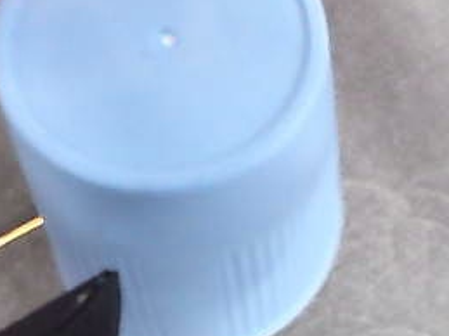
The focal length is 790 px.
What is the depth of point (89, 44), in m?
0.14
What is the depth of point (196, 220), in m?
0.14
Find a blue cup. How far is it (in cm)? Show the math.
Location: (160, 59)
Edges: (27, 178), (330, 74)
Apparent size = sqrt((330 - 27)^2 + (178 - 74)^2) = 320 px
True size: about 5.8 cm
Distance from the camera = focal length * true size / apparent size = 790 * 5.8 / 320 = 14.3 cm
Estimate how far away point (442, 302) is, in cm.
27.4
